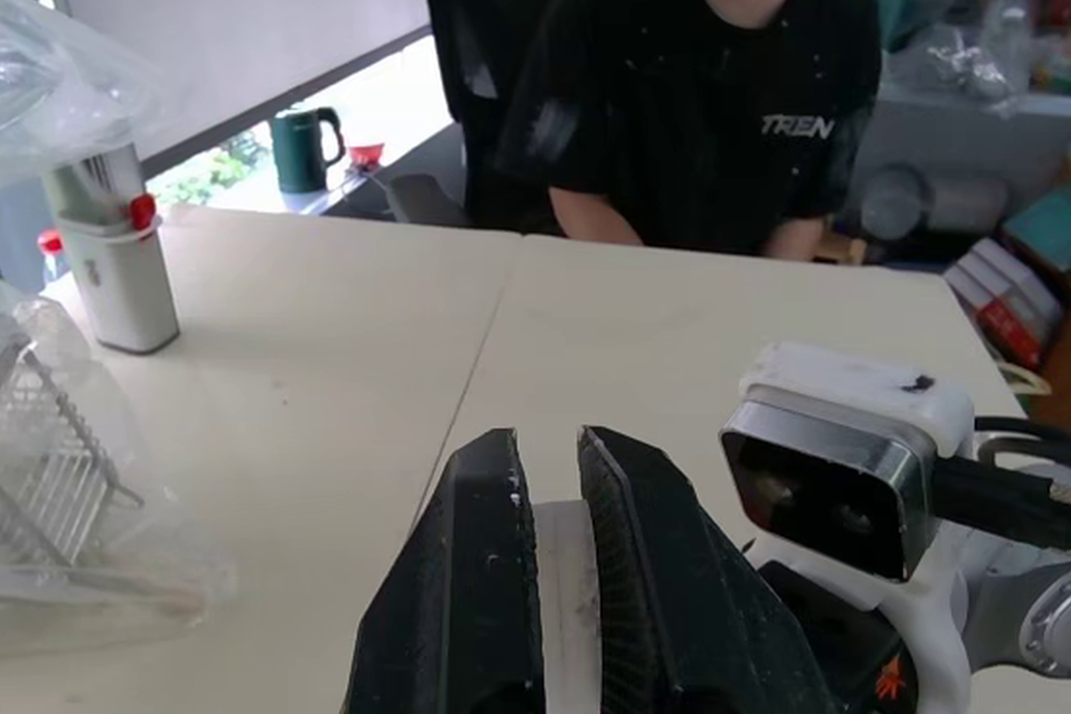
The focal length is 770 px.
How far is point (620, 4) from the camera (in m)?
0.846
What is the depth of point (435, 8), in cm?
112.5
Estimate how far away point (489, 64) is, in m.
1.159
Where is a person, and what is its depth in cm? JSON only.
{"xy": [705, 87], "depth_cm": 86.2}
